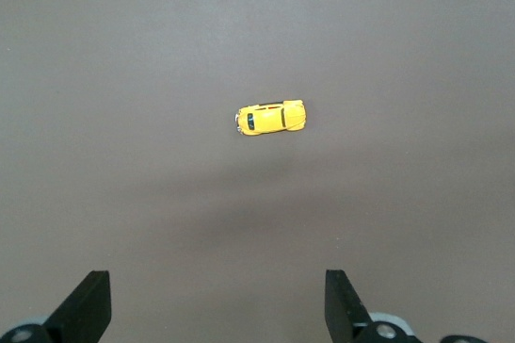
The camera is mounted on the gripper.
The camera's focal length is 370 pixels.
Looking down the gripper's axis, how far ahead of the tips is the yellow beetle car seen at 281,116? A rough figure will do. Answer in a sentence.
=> Moving straight along its axis, the tool tip reaches the level of the yellow beetle car seen at 281,116 after 40 centimetres.
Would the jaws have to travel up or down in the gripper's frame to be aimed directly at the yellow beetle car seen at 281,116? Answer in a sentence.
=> To aim directly at the yellow beetle car seen at 281,116, the end effector must shift, in its own frame, up.
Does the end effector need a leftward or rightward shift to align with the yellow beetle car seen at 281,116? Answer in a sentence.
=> Horizontally, the yellow beetle car seen at 281,116 is offset from the gripper to the right.
